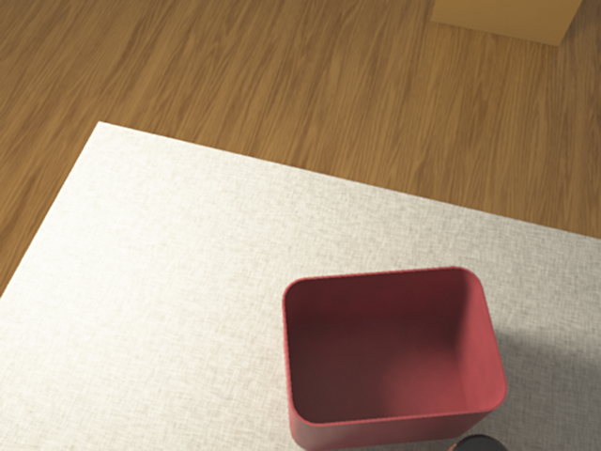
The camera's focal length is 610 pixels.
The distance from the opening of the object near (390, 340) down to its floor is 143 mm.
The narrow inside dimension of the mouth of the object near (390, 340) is 155 mm.
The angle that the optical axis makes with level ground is 61°.
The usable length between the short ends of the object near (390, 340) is 217 mm.
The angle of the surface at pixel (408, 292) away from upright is 0°.
